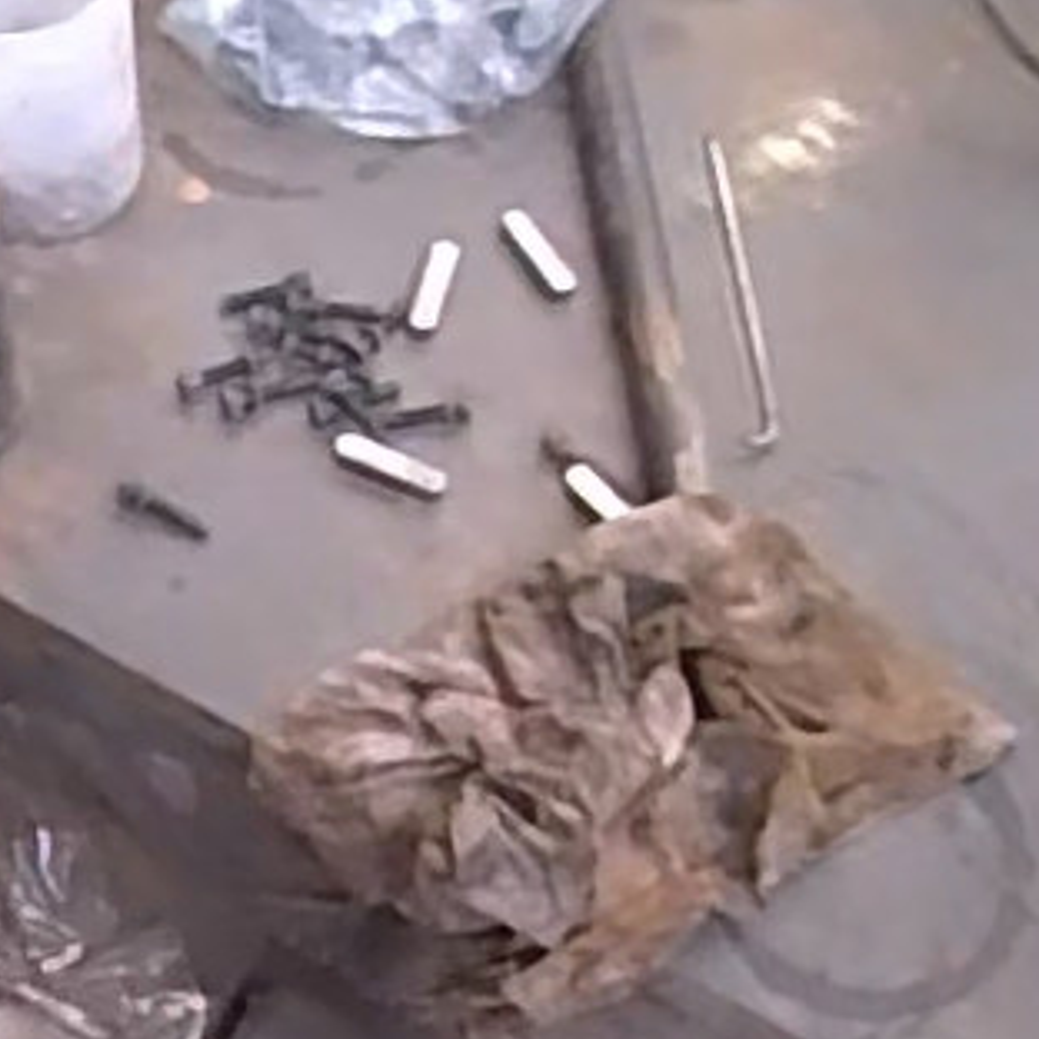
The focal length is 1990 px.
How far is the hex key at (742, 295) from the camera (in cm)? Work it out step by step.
Edges: (717, 140), (768, 453)
Real span ≈ 11.6 cm
Span in pixels = √((768 − 717)² + (453 − 140)²) = 317 px
Distance = focal length × real span / span in pixels = 1990 × 11.6 / 317 = 72.8 cm
